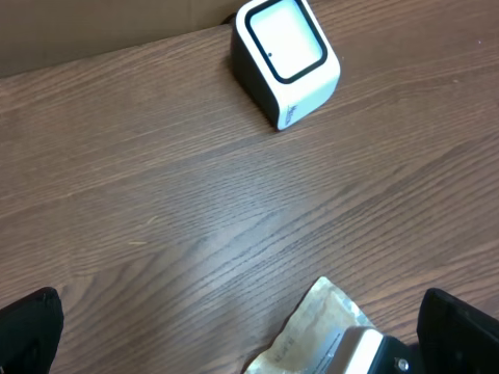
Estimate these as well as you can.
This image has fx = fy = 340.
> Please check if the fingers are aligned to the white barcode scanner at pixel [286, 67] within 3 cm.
No
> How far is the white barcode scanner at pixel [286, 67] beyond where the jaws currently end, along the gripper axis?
Estimated 11.9 in.
